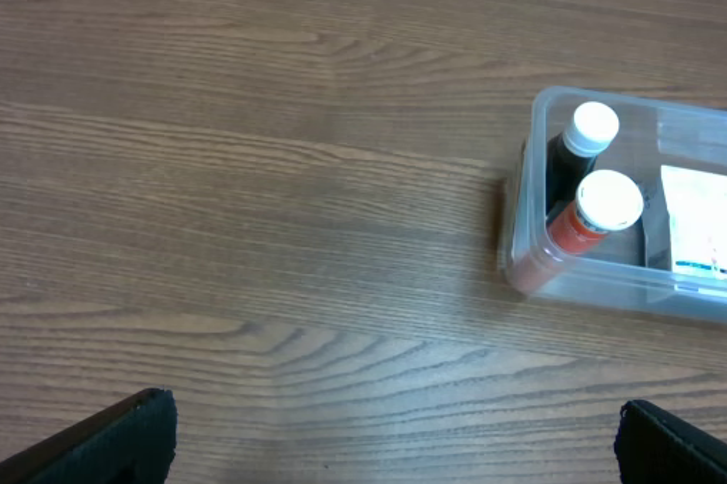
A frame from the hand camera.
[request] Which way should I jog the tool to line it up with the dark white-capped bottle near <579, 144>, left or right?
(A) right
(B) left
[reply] A
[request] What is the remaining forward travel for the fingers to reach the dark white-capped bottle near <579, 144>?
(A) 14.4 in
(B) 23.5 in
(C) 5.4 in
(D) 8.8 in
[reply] D
